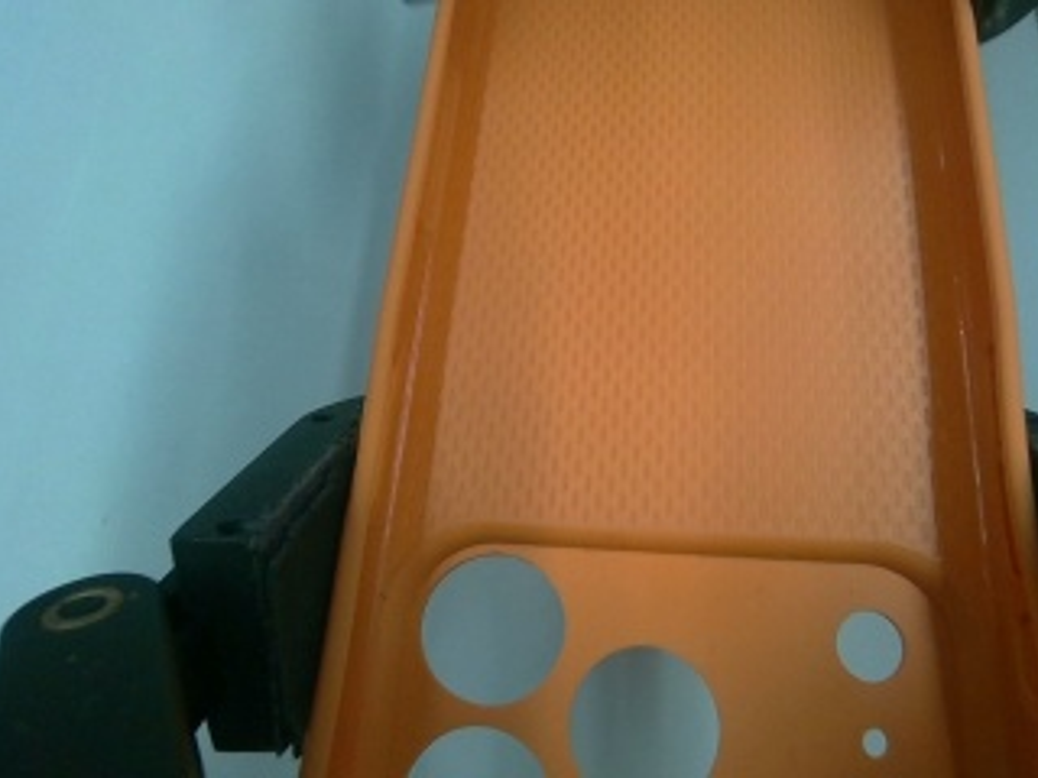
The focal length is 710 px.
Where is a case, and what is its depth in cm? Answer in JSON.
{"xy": [679, 293], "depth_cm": 8.9}
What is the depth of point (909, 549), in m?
0.078
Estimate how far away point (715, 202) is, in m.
0.094
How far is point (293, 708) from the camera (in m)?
0.066
